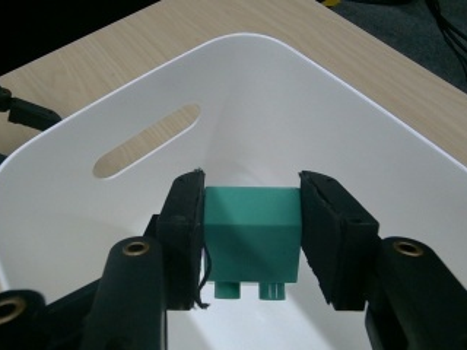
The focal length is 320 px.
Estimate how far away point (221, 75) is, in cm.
21.1
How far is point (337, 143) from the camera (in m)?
0.198
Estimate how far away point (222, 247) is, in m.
0.094
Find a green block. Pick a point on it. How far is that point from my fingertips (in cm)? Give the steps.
Where the fingertips would meet: pixel (249, 193), depth ≈ 11.2 cm
Green block: pixel (253, 236), depth ≈ 9.3 cm
Forward = object depth - fingertip depth = 9.3 - 11.2 = -1.9 cm
Right of the fingertips ≈ 0.0 cm
Down from the fingertips ≈ 1.2 cm
Straight-line distance = √(forward² + right² + down²) = √((-1.9)² + 0.0² + 1.2²) = 2.2 cm
